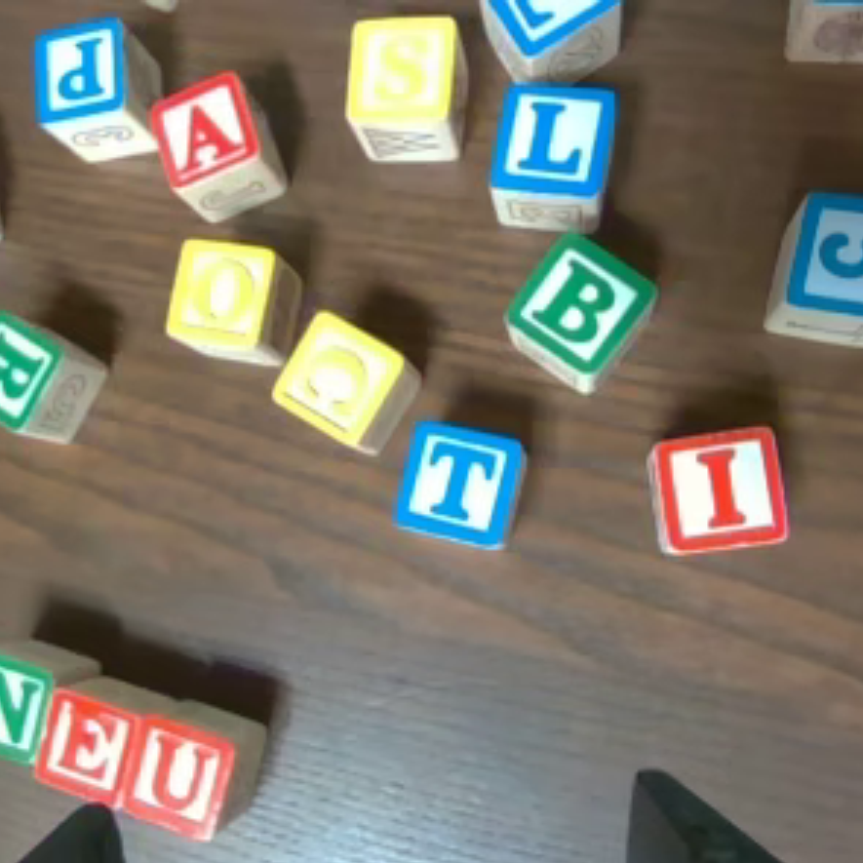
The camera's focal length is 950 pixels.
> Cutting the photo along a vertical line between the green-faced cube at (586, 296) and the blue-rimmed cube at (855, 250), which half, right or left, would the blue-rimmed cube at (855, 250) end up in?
right
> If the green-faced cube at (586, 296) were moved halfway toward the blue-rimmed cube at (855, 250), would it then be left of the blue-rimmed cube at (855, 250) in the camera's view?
yes
